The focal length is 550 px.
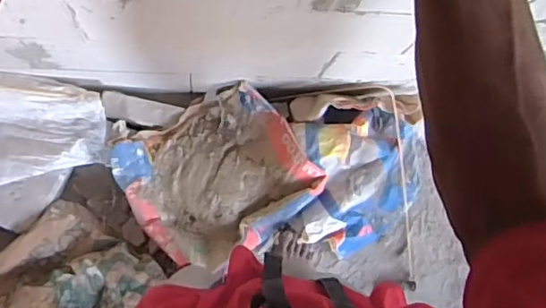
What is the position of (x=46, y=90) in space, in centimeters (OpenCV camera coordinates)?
(-52.7, -14.7, 127.9)

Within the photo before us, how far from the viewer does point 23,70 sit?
124.7 centimetres

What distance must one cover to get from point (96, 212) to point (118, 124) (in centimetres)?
24.4

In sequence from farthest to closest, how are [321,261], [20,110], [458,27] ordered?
[321,261]
[20,110]
[458,27]

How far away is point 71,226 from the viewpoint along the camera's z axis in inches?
52.11

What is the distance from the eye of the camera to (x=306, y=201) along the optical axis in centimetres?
136.6

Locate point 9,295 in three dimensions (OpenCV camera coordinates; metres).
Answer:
(-0.615, 0.329, 1.285)

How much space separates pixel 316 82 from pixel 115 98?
0.492m

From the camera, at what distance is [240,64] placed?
1268mm

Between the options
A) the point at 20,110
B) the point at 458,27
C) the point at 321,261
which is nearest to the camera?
the point at 458,27

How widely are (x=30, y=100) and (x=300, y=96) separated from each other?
25.24 inches

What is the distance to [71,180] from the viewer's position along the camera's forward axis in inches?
55.34

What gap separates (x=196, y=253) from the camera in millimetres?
1332

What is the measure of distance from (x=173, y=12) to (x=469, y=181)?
2.155ft

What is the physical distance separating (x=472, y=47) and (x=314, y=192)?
1065 mm

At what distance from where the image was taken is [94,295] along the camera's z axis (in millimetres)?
1362

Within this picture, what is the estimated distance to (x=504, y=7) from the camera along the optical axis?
0.288m

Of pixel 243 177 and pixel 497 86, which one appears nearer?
pixel 497 86

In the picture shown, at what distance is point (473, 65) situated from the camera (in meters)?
0.296

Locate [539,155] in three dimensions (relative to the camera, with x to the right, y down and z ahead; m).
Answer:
(0.145, 0.001, 0.301)

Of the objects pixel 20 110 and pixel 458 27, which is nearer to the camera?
pixel 458 27

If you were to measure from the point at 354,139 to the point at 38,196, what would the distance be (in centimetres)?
76.4

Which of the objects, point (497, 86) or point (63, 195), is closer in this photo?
point (497, 86)
